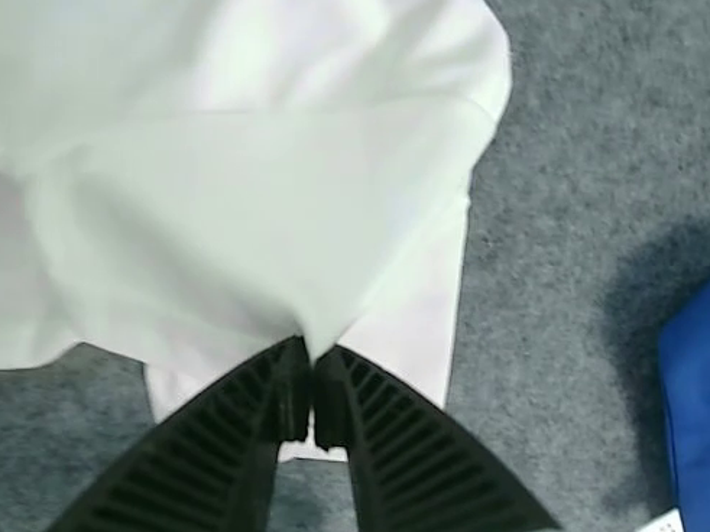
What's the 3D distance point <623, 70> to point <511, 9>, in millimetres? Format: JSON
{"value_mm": 47}
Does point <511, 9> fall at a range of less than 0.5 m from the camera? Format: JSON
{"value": true}
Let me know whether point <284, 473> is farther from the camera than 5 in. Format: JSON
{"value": true}
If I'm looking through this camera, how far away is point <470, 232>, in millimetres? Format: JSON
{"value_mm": 245}
